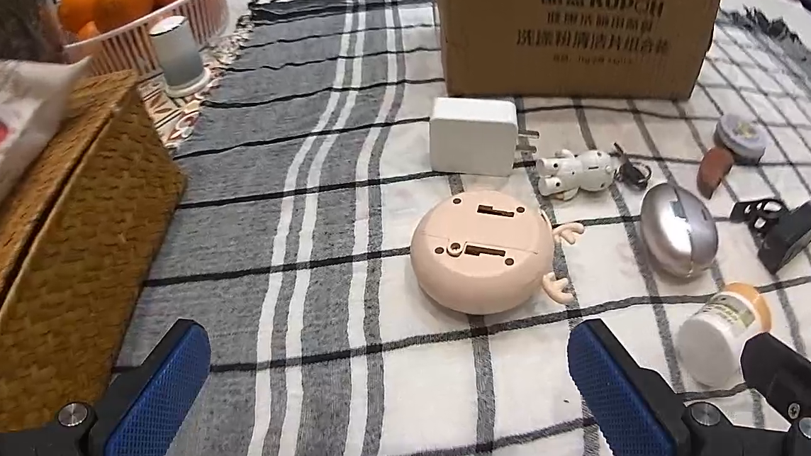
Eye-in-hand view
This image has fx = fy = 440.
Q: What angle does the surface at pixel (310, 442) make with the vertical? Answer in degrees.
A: Roughly 90 deg.
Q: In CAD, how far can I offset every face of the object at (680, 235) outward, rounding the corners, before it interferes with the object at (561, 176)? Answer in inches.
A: Roughly 1 inch.
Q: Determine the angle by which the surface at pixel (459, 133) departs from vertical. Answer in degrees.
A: Roughly 3 deg.
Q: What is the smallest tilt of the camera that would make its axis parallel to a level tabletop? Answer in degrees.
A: Roughly 51 deg.
